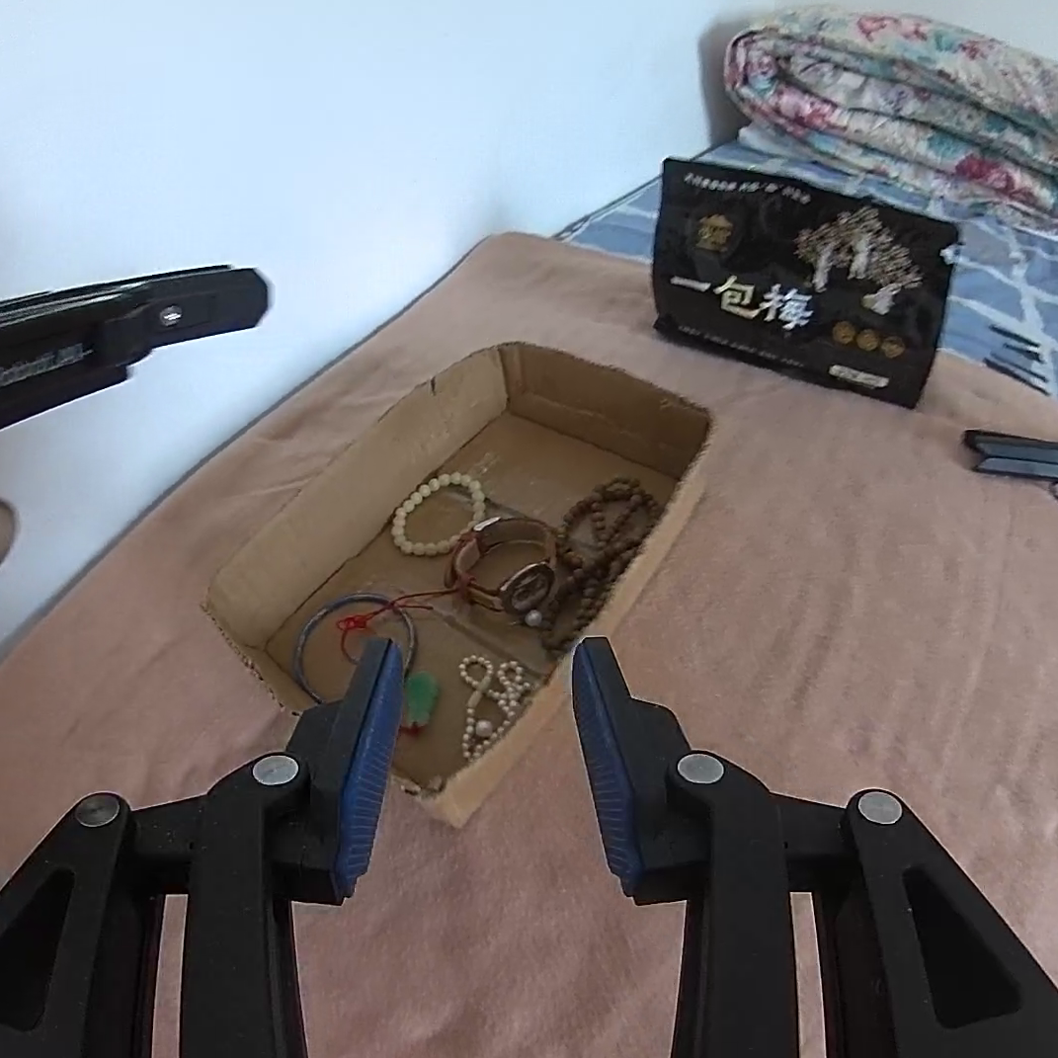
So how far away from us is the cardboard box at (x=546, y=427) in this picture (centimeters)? approx. 42 cm
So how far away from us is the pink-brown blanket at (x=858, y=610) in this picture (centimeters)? approx. 29 cm
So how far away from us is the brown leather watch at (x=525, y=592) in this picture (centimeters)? approx. 31 cm
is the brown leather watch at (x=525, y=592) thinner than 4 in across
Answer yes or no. yes
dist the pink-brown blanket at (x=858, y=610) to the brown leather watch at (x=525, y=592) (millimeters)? approx. 189 mm
